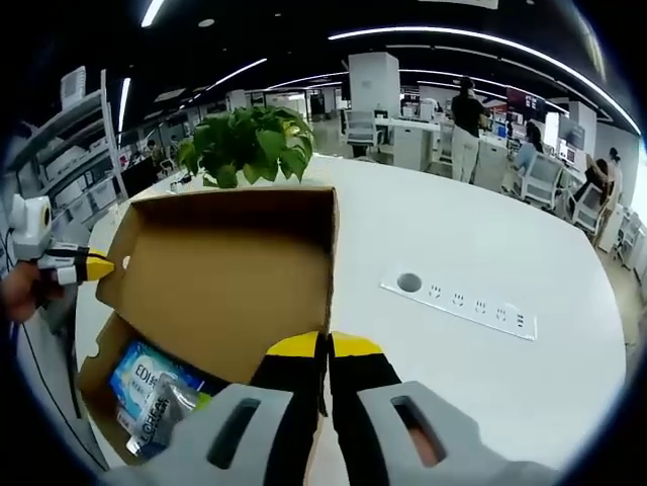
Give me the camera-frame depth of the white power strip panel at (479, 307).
10.0 inches
